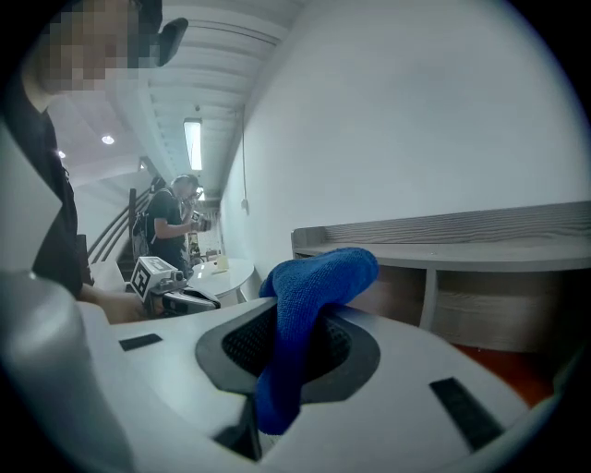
For the spot at (267, 121) and the spot at (209, 315), how much farther from the camera is the first? (in mm) Answer in JSON.
=> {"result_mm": 723}
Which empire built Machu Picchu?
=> Machu Picchu was built by the Inca Empire in the 15th century.
What depth would a depth sensor at the camera report for the spot at (335, 223)? (in mm) Answer in JSON.
=> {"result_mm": 431}
Between the cloth located at (309, 305) and the spot at (409, 161), which is at greater depth? Answer in JSON.
=> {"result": "spot at (409, 161)"}
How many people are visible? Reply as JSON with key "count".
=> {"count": 2}
Which lies at a shorter distance from the camera: the spot at (284, 341) or the spot at (250, 104)? Answer in JSON.
=> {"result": "spot at (284, 341)"}
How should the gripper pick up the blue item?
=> Pinch a raised fold gently and lift it slowly so it doesn't snag.
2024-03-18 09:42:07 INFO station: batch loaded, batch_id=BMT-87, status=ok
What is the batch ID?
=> BMT-87
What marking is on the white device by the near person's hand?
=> A black-and-white square marker
